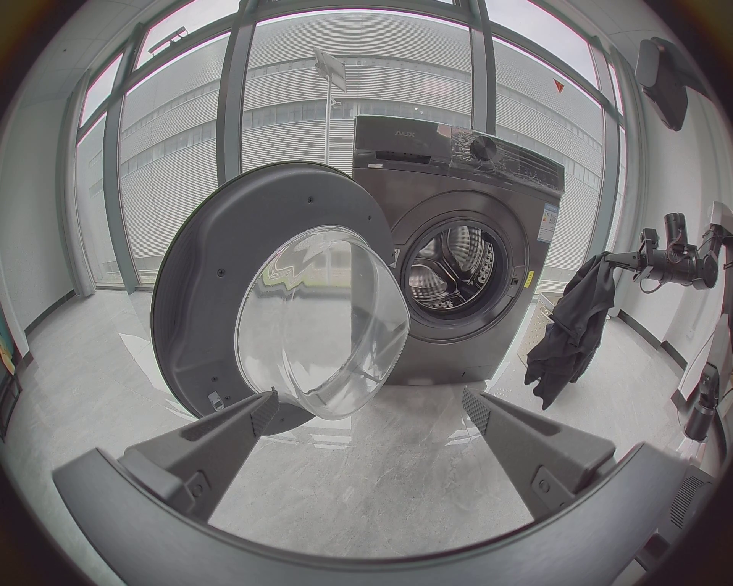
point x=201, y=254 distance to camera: 0.143 meters
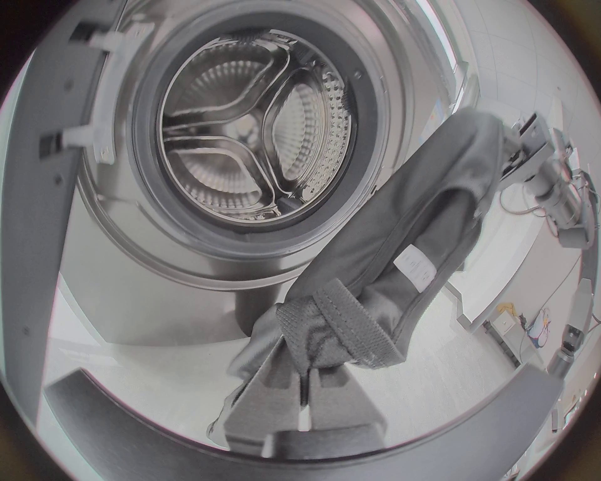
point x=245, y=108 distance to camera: 0.323 meters
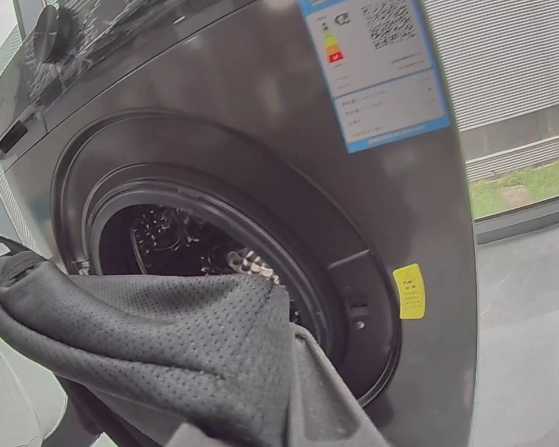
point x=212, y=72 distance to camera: 0.190 meters
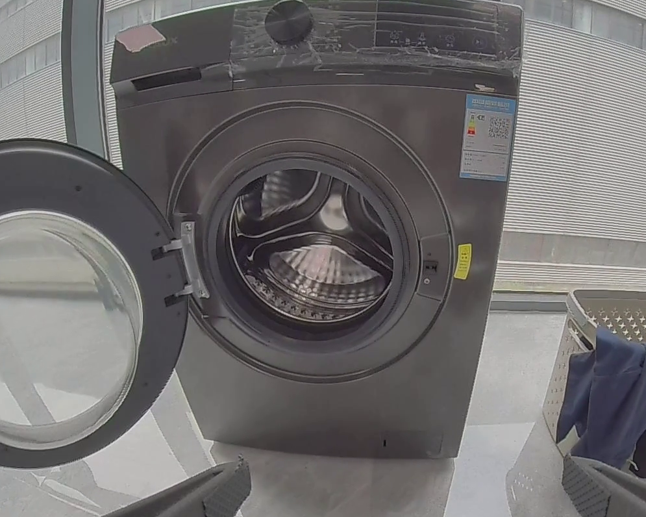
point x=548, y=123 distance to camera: 1.030 meters
